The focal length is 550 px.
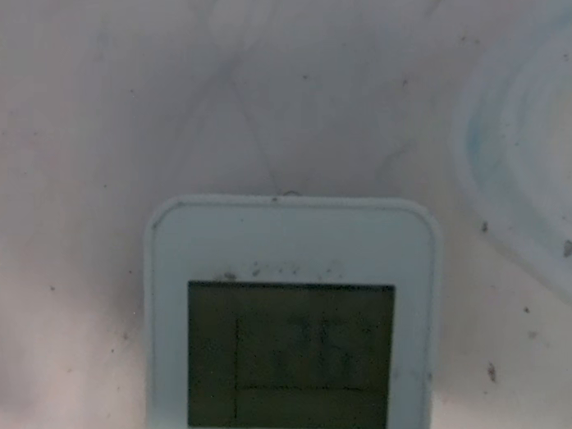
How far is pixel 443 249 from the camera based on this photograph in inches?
4.68

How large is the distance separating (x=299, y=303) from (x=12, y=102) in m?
0.07

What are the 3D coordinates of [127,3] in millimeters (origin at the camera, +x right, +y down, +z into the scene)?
(-32, -39, 111)

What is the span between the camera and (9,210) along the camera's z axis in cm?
11.2

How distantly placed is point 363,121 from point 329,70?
0.01 m

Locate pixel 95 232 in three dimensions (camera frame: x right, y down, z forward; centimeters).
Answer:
(-4.1, 0.4, 11.4)

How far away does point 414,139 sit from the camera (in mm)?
117

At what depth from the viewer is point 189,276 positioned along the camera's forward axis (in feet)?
0.33

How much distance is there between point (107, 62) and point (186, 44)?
0.65 inches

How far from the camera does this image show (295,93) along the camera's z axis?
11.5 centimetres

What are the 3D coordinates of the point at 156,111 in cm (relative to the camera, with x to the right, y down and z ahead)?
(-2.7, -1.9, 11.3)

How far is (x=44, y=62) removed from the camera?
0.11 meters

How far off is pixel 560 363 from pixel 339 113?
0.07m

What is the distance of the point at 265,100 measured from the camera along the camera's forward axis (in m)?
0.11

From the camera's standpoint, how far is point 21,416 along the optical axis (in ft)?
0.38

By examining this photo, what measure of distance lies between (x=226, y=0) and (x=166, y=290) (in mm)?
55

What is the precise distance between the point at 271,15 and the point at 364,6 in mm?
19

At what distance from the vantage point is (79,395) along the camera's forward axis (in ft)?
0.38
